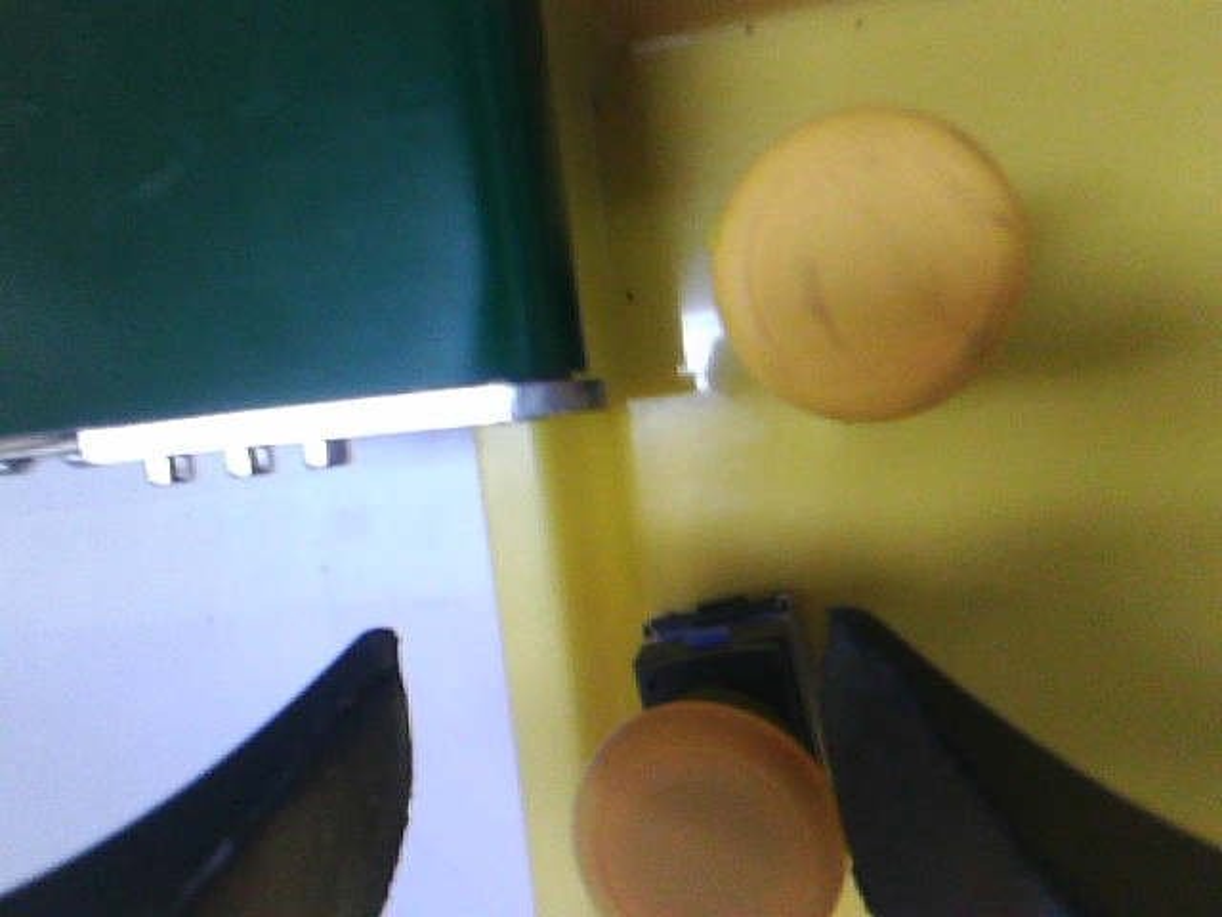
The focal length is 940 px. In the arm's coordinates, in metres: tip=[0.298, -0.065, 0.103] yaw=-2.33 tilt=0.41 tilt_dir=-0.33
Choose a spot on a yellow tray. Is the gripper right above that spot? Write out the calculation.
Yellow tray: at (1028, 526)
Where the gripper would land: (699, 585)
Error right in the picture ≈ 0.067 m
Error up in the picture ≈ 0.012 m
Picture right, in the arm's axes = (cos(yaw), sin(yaw)) = (cos(-2.33), sin(-2.33)) = (-0.688, -0.725)
Picture up, in the arm's axes = (-sin(yaw), cos(yaw)) = (0.725, -0.688)
Move = error right × picture right + error up × picture up = 0.067 × (-0.688, -0.725) + 0.012 × (0.725, -0.688) = (-0.037, -0.057) m
Target = tip + move = (0.298, -0.065) + (-0.037, -0.057) = (0.261, -0.122) m
Length of the move = √((-0.037)² + (-0.057)²) = 0.068 m
Lined up (within 0.02 m)? 0.068 ≥ 0.02, so no
